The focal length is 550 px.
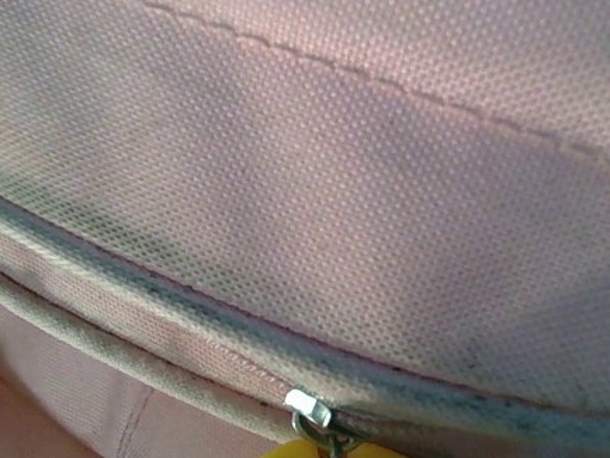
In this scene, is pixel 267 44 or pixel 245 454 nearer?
pixel 267 44

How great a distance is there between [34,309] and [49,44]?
0.161 ft

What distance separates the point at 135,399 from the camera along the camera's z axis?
4.65 inches

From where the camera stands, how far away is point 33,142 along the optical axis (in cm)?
9.2

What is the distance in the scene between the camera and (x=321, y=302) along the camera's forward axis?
7.9 centimetres

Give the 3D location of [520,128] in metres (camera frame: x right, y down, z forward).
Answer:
(0.027, -0.012, 0.068)

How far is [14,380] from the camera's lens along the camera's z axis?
0.128 m

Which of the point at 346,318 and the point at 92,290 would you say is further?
the point at 92,290

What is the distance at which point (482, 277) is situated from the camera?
7.2 centimetres

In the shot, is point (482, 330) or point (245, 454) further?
point (245, 454)

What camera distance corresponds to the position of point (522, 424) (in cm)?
7.0

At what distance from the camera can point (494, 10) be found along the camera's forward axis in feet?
0.223

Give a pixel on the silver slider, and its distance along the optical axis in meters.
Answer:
[309, 408], 0.081 meters

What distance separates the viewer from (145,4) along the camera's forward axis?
8.5cm

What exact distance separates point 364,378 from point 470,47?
0.046m

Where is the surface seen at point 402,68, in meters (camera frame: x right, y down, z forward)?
(0.013, -0.021, 0.072)

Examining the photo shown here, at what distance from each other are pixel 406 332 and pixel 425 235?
0.014 meters

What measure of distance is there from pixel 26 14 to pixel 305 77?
0.049 meters
